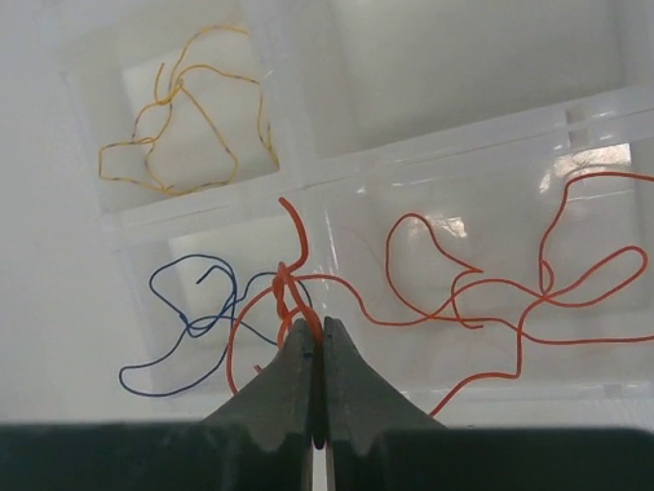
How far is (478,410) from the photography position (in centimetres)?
32.3

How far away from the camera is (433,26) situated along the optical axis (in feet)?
0.942

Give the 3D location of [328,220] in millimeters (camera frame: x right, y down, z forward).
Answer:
(1, -12, 254)

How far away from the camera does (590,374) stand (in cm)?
23.5

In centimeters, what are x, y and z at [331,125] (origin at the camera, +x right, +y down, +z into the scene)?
(0.2, -6.4, 27.2)

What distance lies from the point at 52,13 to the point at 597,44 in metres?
0.299

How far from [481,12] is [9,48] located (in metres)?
0.361

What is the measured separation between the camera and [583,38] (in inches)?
10.28

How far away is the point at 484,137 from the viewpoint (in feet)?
0.719

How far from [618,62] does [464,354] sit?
0.172m

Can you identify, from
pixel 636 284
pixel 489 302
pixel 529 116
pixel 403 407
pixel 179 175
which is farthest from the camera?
pixel 179 175

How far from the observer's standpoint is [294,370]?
0.099 m

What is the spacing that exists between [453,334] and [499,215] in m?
0.078

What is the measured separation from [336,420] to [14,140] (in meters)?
0.452

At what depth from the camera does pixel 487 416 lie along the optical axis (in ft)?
1.058

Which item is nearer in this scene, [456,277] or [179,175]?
[456,277]

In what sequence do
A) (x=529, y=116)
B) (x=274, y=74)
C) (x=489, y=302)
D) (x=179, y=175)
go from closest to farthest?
(x=529, y=116) < (x=274, y=74) < (x=489, y=302) < (x=179, y=175)

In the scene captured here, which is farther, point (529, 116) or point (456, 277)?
point (456, 277)

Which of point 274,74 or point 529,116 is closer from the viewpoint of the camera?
point 529,116

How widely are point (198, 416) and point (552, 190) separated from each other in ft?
1.052

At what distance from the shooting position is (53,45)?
11.78 inches

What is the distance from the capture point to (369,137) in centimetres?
31.0

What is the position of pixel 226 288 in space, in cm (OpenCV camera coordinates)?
(-7.4, 3.2, 37.2)
